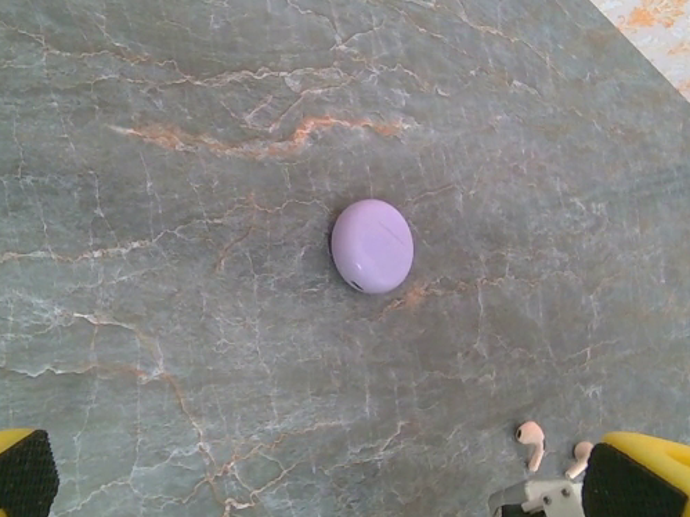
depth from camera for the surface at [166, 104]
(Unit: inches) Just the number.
9.3

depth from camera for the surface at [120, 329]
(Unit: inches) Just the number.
8.3

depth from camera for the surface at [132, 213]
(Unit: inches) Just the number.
8.7

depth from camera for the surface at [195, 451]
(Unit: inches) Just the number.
8.8

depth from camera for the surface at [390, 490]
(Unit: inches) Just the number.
11.3

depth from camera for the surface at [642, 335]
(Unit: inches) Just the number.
19.7

